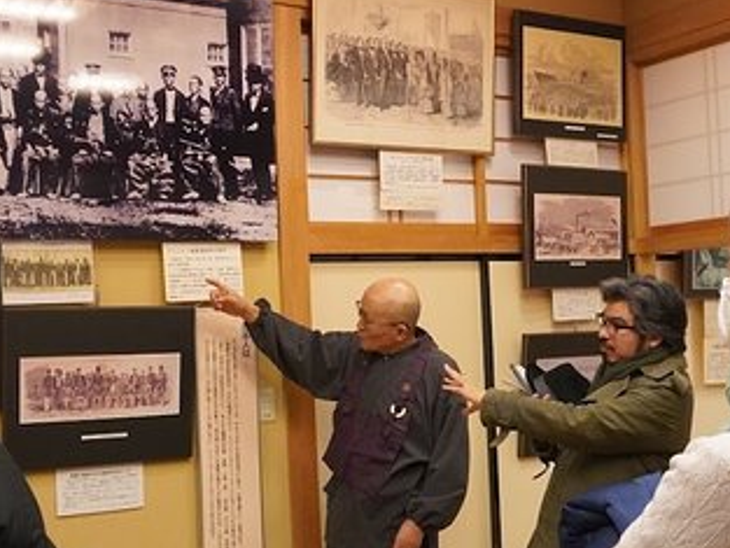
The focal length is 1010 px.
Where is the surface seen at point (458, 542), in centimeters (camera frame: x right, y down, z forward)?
(35, 100, 374)

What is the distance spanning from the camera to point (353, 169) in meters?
3.64

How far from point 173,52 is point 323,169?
25.7 inches

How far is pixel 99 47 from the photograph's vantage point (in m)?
3.15

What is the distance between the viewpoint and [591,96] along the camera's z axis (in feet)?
13.6

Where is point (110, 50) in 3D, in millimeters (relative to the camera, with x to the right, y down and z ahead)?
(-784, -691, 3170)

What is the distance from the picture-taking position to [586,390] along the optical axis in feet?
10.1

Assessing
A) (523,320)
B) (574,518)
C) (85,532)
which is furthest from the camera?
(523,320)

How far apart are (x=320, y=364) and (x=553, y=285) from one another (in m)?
1.18

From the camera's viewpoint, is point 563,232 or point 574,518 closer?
point 574,518

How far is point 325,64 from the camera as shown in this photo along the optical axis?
11.6 feet

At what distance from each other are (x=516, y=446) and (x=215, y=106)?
174 cm

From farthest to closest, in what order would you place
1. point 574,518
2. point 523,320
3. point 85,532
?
1. point 523,320
2. point 85,532
3. point 574,518

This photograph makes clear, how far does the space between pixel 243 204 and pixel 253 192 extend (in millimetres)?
54

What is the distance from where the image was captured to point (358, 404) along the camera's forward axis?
3232 millimetres

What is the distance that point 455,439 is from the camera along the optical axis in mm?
3152

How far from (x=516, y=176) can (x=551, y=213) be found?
0.67ft

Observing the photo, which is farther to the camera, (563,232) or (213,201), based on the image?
(563,232)

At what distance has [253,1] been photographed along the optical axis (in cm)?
341

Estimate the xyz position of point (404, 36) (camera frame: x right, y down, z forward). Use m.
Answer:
(0.15, -0.86, 3.70)

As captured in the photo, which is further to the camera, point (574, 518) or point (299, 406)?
point (299, 406)

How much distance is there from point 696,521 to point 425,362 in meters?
2.16

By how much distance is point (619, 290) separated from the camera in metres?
2.73
